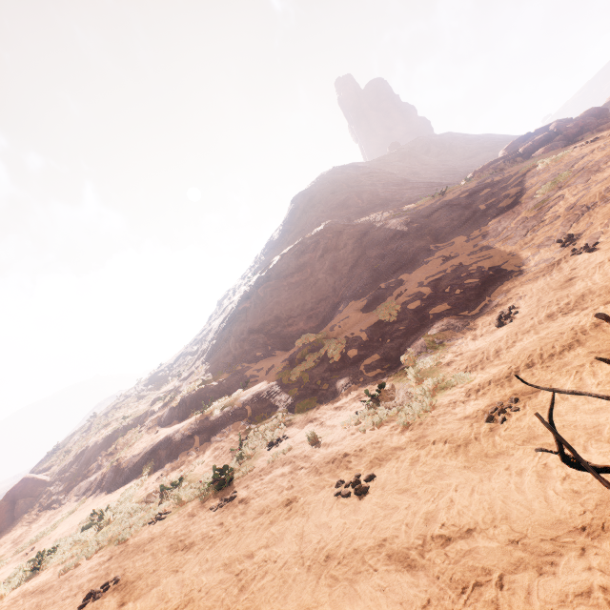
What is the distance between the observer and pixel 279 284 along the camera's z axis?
23.2 meters

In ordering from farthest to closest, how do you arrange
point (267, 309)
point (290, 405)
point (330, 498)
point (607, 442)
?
point (267, 309)
point (290, 405)
point (330, 498)
point (607, 442)

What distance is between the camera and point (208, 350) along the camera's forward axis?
78.3 ft

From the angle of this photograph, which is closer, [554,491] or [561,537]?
[561,537]

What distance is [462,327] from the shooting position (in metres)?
9.49

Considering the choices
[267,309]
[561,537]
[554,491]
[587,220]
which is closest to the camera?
[561,537]

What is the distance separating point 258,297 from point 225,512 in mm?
17518

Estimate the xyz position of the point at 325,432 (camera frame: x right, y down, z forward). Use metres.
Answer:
(0.60, 3.72, 8.91)

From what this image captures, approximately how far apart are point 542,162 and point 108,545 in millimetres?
22500

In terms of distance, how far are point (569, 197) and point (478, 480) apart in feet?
37.8

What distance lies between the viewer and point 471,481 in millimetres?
4027

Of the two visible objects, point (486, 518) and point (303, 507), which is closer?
point (486, 518)

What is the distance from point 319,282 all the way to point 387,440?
15.9 m

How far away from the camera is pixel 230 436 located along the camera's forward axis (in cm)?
1288

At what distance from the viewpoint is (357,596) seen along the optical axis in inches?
129

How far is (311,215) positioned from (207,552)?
33.3m

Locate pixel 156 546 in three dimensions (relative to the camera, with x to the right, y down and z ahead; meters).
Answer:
(-3.50, 5.71, 7.20)

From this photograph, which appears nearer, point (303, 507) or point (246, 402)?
point (303, 507)

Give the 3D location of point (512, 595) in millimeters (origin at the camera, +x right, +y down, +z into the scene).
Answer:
(1718, 2405, 2527)

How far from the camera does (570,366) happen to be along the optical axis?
525cm

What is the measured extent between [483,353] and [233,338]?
17473 mm

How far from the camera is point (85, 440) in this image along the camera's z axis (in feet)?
98.8

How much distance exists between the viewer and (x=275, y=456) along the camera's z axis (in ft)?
29.5
